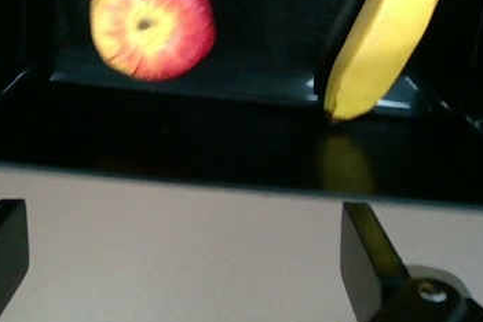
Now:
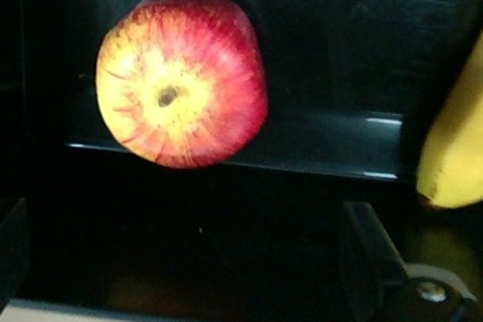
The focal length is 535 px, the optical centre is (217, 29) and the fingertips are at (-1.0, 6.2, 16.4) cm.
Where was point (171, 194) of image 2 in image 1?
[140, 111]
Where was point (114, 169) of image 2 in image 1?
[97, 95]
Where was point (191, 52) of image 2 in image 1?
out of view
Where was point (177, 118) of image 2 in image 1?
[150, 40]
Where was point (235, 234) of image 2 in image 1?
[191, 134]
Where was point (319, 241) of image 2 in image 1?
[252, 139]
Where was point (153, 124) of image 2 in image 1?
[133, 44]
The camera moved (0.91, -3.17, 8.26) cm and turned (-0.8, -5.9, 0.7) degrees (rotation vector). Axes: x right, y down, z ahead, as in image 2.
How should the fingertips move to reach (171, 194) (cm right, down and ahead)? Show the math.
Same point in image 1: (140, 111)
Lens distortion: small
Without the rotation = (140, 111) rotated by (0.8, 5.9, -0.7) degrees = (197, 103)
Disparity in y = 103 - 194 = -91 px
Pixels from centre = 103 - 29 = 74 px
Depth = (focal length * move down - pixels from centre * move ahead) / disparity = (535 * (-3.17) - 74 * 8.26) / (-91) = (-1695.95 - 611.24) / (-91) = -2307.19 / (-91) = 25.4 cm
Right of the camera = (x - centre x) * depth / focal length = (171 - 217) * 25.4 / 535 = -2.2 cm
Down from the camera = (y - centre y) * depth / focal length = (194 - 29) * 25.4 / 535 = 7.8 cm
From the fingertips = (right, down, depth) - fingertips = (-2.2, 7.8, 25.4) - (-1.0, 6.2, 16.4) = (-1.2, 1.6, 9.0) cm
Would closing now pinch that exact spot? no
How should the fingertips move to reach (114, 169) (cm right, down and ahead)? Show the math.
Same point in image 1: (97, 95)
Lens distortion: small
Without the rotation = (97, 95) rotated by (0.8, 5.9, -0.7) degrees = (155, 87)
Disparity in y = 87 - 169 = -82 px
Pixels from centre = 87 - 29 = 58 px
Depth = (focal length * move down - pixels from centre * move ahead) / disparity = (535 * (-3.17) - 58 * 8.26) / (-82) = (-1695.95 - 479.08) / (-82) = -2175.03 / (-82) = 26.5 cm
Right of the camera = (x - centre x) * depth / focal length = (114 - 217) * 26.5 / 535 = -5.1 cm
Down from the camera = (y - centre y) * depth / focal length = (169 - 29) * 26.5 / 535 = 6.9 cm
From the fingertips = (right, down, depth) - fingertips = (-5.1, 6.9, 26.5) - (-1.0, 6.2, 16.4) = (-4.1, 0.7, 10.1) cm
Would closing now pinch that exact spot? no
